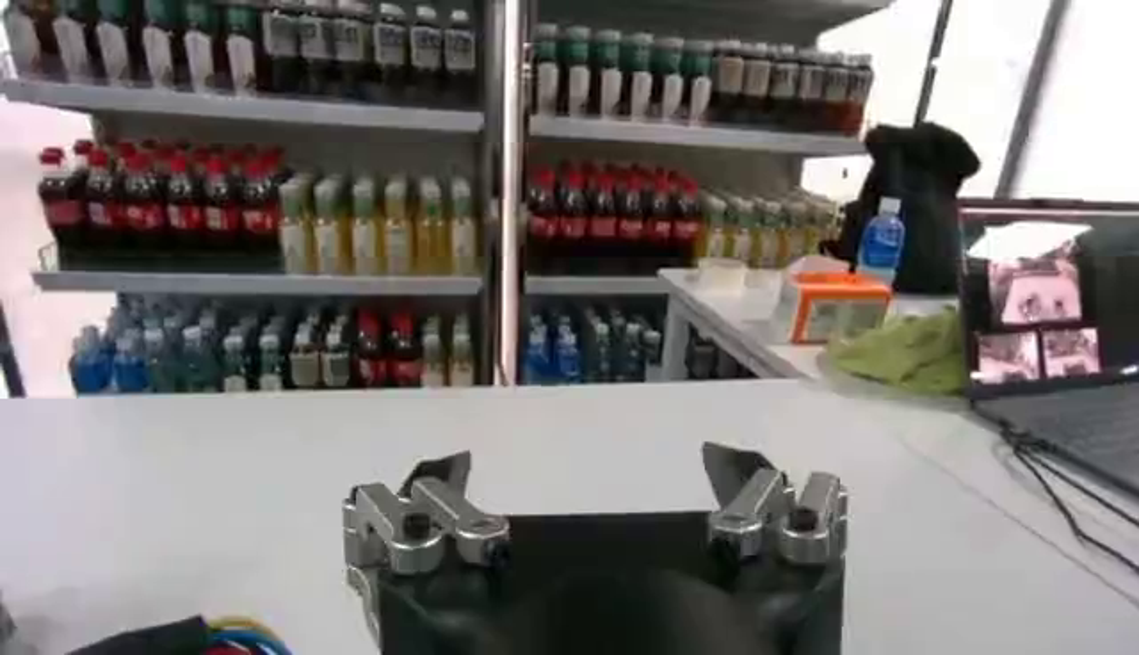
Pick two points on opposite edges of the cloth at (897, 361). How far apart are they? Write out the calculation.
Real size: about 9.3 cm
Endpoints: (890, 319), (902, 387)
Size in the image = sqrt((902 - 890)^2 + (387 - 319)^2) = 69 px
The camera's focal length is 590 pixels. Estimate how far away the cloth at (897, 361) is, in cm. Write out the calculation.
Distance from the camera = focal length * real size / size in the image = 590 * 9.3 / 69 = 79.5 cm
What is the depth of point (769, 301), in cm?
109.1
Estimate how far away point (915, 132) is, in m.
1.280
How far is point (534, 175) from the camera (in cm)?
141.3
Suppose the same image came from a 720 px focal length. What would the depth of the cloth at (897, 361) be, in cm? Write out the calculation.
Distance from the camera = focal length * real size / size in the image = 720 * 9.3 / 69 = 97.0 cm
